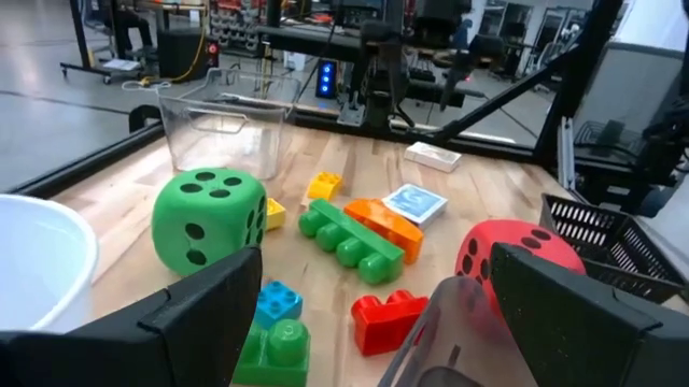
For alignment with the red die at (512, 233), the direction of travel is right.
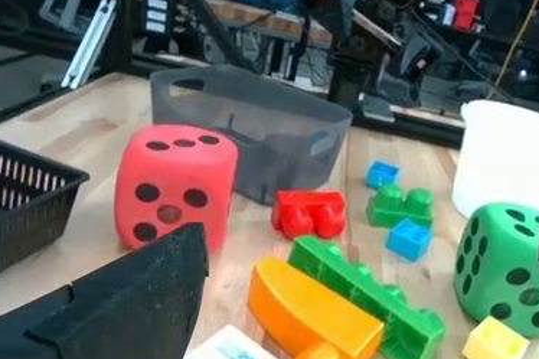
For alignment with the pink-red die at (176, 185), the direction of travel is left.
